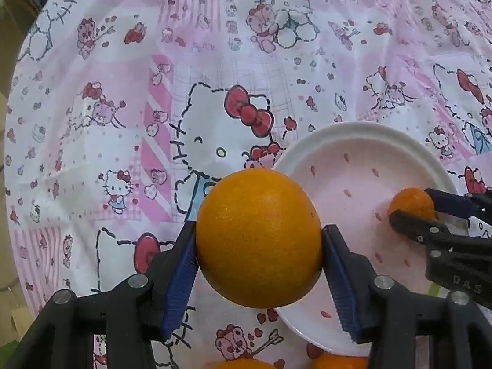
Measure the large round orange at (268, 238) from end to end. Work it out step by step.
Real size ≈ 4.9 cm
Edges: (195, 238), (320, 238)
Size in pixels = 320 - 195 = 125 px
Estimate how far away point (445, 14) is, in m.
0.322
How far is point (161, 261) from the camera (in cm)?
8.6
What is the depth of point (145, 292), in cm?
6.9
